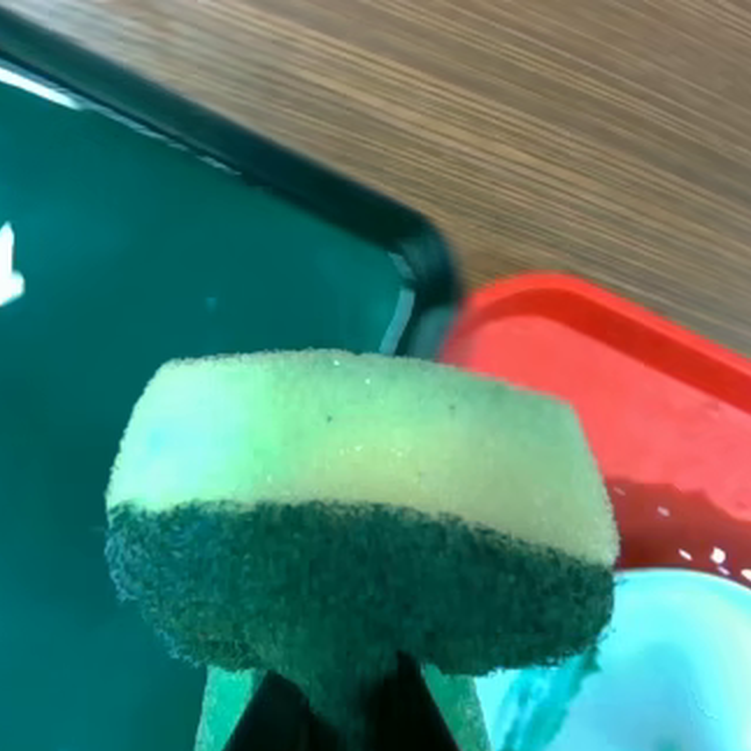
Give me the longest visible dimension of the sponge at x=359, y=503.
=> 5.8 cm or so.
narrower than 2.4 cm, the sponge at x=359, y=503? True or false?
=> False
